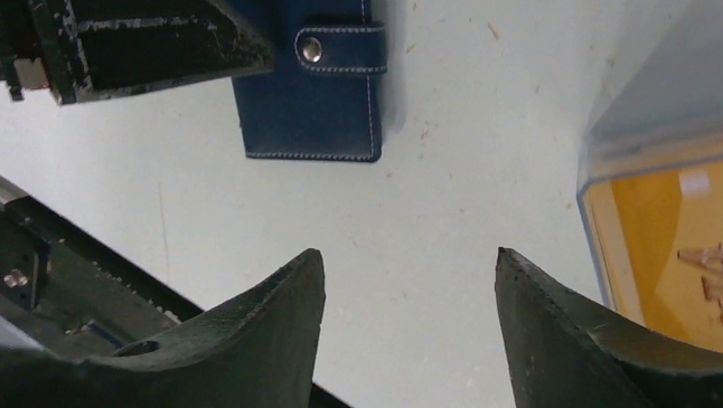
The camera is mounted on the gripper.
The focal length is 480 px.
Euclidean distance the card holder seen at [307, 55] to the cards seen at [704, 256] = 177 millimeters
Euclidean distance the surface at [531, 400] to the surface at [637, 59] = 146 millimeters
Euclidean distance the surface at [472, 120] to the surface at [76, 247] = 301 millimeters
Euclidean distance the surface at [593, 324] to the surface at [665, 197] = 100 millimeters
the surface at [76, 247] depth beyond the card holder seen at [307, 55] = 147 millimeters
